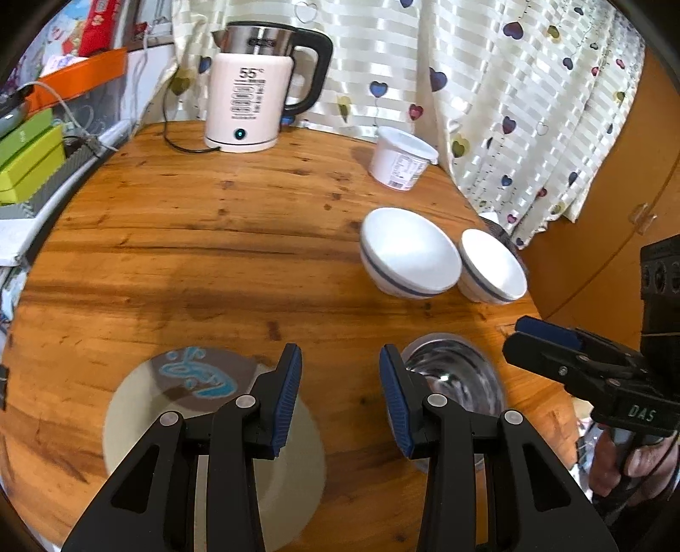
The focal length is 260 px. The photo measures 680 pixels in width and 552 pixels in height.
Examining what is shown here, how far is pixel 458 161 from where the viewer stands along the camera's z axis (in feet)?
2.158

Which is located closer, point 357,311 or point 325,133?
point 357,311

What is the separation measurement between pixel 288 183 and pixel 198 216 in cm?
14.3

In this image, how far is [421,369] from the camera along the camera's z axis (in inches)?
8.71

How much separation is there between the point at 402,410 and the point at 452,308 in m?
0.252

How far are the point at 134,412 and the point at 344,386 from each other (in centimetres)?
16.6

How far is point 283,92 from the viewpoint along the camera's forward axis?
0.346m

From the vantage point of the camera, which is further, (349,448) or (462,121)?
(462,121)

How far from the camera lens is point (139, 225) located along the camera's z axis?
0.778 ft

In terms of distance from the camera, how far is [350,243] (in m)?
0.313

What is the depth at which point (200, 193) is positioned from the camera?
0.295m

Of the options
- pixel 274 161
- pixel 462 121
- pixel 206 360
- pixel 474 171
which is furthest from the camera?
pixel 474 171

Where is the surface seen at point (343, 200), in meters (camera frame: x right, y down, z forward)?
(0.008, -0.124, 0.368)

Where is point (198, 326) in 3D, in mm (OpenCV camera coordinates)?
(-118, 36, 198)

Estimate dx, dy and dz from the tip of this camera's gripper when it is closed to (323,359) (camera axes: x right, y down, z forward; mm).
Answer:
(-12, 29, 85)

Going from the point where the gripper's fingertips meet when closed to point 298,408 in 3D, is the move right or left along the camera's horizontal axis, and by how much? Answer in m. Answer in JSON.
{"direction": "left", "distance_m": 0.025}

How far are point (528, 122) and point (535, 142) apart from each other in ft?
0.254

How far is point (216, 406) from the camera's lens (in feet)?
0.475

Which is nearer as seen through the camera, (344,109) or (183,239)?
(183,239)

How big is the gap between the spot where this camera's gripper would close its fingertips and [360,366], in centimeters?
10.0

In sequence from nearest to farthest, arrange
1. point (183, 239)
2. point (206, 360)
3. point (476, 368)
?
point (206, 360), point (476, 368), point (183, 239)

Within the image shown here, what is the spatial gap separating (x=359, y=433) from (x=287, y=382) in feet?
0.422

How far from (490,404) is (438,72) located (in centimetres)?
63.9

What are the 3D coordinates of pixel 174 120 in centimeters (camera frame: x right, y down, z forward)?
(-39.6, -39.8, 44.5)

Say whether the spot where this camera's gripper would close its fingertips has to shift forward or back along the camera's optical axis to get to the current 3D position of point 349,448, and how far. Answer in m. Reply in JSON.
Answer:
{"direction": "forward", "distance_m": 0.044}

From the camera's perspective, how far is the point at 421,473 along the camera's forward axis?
17.1 cm

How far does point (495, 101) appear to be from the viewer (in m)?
0.457
